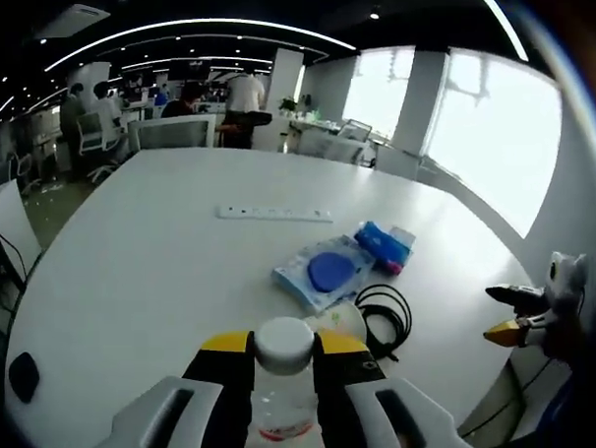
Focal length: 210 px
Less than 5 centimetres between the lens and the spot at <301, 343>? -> no
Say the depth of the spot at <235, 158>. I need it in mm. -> about 793 millimetres
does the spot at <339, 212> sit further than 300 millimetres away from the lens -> yes
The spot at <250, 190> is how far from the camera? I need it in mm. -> about 576 millimetres
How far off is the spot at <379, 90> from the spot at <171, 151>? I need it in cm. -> about 380.2 centimetres
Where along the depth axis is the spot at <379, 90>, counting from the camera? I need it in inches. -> about 122.3 inches
